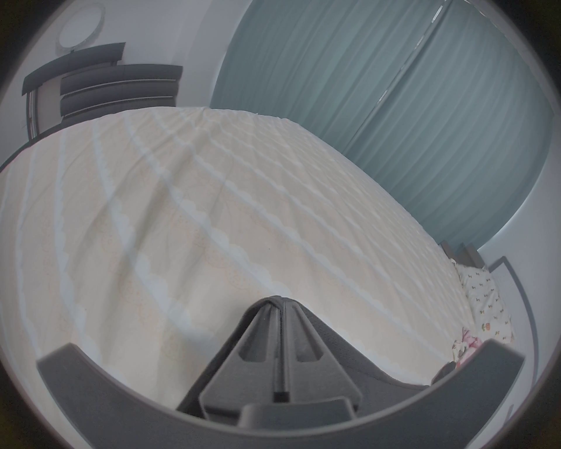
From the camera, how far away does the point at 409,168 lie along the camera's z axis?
92.8cm

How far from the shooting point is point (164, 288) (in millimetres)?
98

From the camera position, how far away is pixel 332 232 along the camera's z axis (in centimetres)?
24.8

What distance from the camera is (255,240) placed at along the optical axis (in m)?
0.17

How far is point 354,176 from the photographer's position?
62.0 cm

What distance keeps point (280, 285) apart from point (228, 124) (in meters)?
0.45

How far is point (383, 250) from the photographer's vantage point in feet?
0.97

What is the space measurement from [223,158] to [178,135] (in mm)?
117

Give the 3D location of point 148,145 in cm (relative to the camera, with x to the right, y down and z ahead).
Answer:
(-22.0, -13.3, 18.6)

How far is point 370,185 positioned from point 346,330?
70.7 cm

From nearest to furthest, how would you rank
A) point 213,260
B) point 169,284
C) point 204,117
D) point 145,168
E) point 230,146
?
point 169,284 < point 213,260 < point 145,168 < point 230,146 < point 204,117

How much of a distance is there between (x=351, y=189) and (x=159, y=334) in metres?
0.53

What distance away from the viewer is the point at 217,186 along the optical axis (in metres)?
0.20

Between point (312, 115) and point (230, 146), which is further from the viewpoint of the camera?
point (312, 115)

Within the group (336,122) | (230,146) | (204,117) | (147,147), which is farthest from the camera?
(336,122)

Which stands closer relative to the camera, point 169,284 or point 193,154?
point 169,284

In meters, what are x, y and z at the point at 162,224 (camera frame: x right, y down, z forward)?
(-0.118, 0.000, 0.129)

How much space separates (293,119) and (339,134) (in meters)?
0.44

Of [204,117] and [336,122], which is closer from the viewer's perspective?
[204,117]

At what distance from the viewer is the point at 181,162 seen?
198 mm

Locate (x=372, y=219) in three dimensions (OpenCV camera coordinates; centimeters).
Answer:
(25.2, -1.3, 37.6)

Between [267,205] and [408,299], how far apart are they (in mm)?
324

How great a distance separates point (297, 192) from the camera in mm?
282
